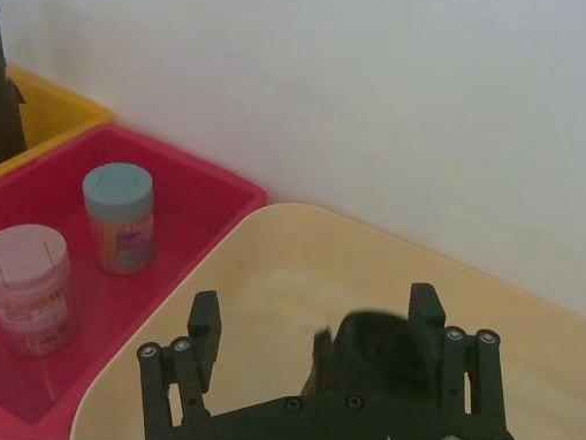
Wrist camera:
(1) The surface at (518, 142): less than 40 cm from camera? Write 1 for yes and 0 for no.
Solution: 1
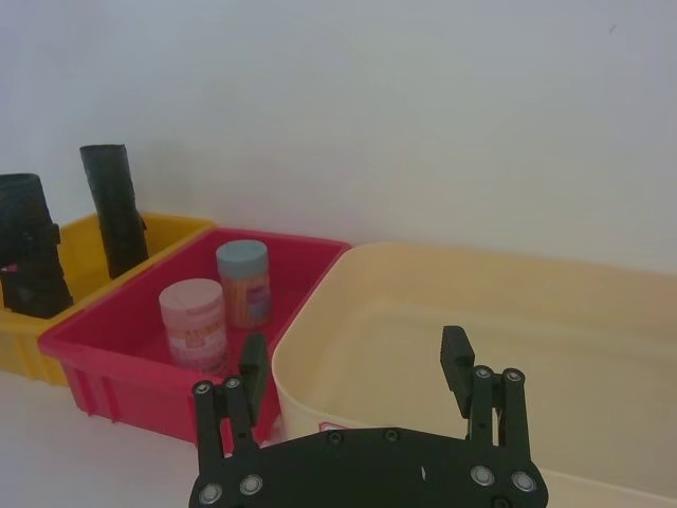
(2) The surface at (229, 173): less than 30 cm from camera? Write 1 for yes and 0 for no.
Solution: 0
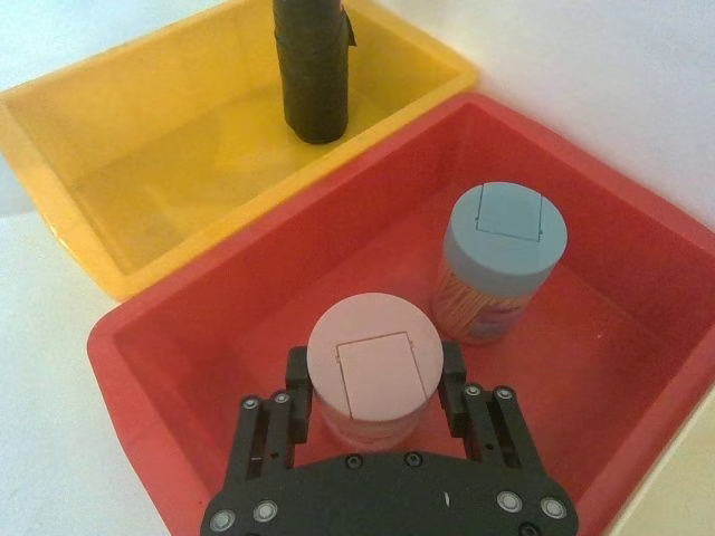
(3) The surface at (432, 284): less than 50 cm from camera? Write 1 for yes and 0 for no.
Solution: 1
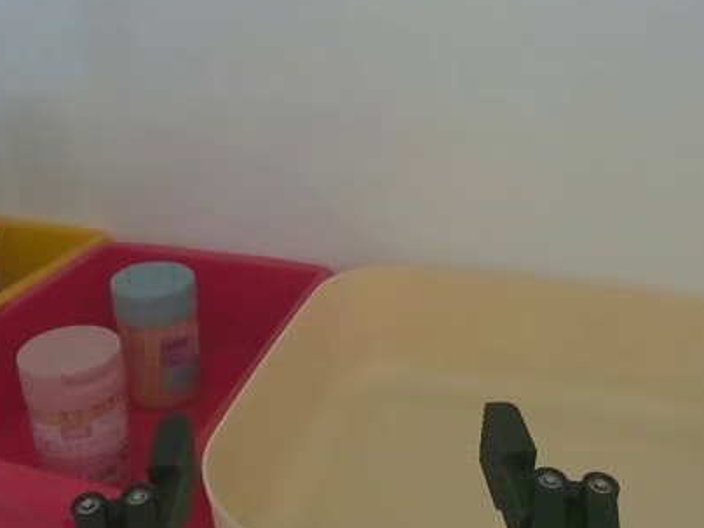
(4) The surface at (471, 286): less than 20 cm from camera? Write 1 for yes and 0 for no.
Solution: 0
